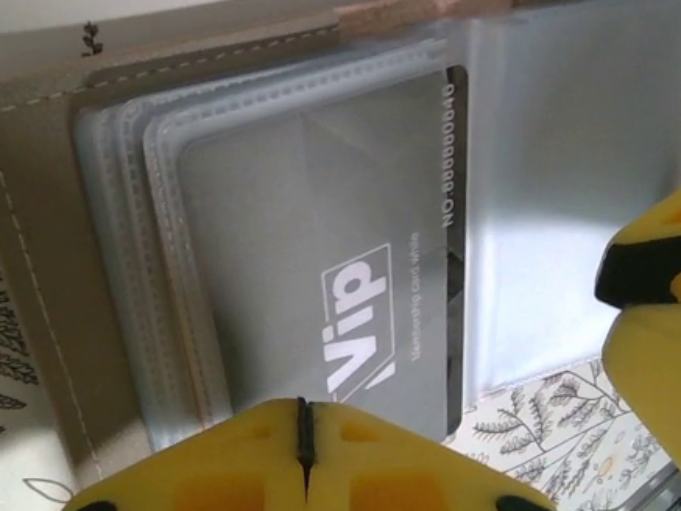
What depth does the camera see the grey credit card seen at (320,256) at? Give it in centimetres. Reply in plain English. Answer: In this image, the depth of the grey credit card seen at (320,256) is roughly 9.9 cm.
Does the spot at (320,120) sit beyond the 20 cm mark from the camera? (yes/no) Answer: No
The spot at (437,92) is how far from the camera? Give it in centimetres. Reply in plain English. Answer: From the lens, the spot at (437,92) is about 10.2 cm away.
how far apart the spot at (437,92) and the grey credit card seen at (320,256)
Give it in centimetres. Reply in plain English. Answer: Going straight from the spot at (437,92) to the grey credit card seen at (320,256) covers 3.4 cm.
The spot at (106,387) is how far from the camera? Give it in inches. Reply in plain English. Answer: Seen from the camera, the spot at (106,387) lies at a depth of 3.6 in.
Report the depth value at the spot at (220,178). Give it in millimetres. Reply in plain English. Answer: From where the picture was taken, the spot at (220,178) is about 84 mm away.
